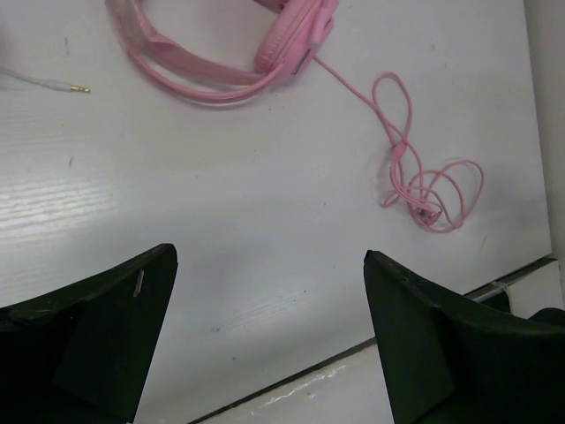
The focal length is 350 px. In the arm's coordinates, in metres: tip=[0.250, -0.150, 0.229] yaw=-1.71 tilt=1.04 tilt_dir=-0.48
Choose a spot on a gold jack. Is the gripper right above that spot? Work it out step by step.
Gold jack: at (53, 85)
Where the gripper would land: (166, 244)
Offset right in the picture ~ -0.101 m
Offset up in the picture ~ 0.138 m
Picture right, in the arm's axes = (cos(yaw), sin(yaw)) = (cos(-1.71), sin(-1.71)) = (-0.139, -0.990)
Picture up, in the arm's axes = (-sin(yaw), cos(yaw)) = (0.990, -0.139)
Move = offset right * picture right + offset up * picture up = -0.101 * (-0.139, -0.990) + 0.138 * (0.990, -0.139) = (0.151, 0.081) m
Target = tip + move = (0.250, -0.150) + (0.151, 0.081) = (0.401, -0.069) m
Distance to move = sqrt(0.151**2 + 0.081**2) = 0.171 m
Lined up (within 0.02 m)? 0.171 >= 0.02, so no
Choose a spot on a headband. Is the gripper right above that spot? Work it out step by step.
Headband: at (221, 76)
Where the gripper would land: (166, 244)
Offset right in the picture ~ 0.040 m
Offset up in the picture ~ 0.165 m
Picture right, in the arm's axes = (cos(yaw), sin(yaw)) = (cos(-1.71), sin(-1.71)) = (-0.139, -0.990)
Picture up, in the arm's axes = (-sin(yaw), cos(yaw)) = (0.990, -0.139)
Move = offset right * picture right + offset up * picture up = 0.040 * (-0.139, -0.990) + 0.165 * (0.990, -0.139) = (0.158, -0.063) m
Target = tip + move = (0.250, -0.150) + (0.158, -0.063) = (0.408, -0.213) m
Distance to move = sqrt(0.158**2 + (-0.063)**2) = 0.170 m
Lined up (within 0.02 m)? 0.170 >= 0.02, so no
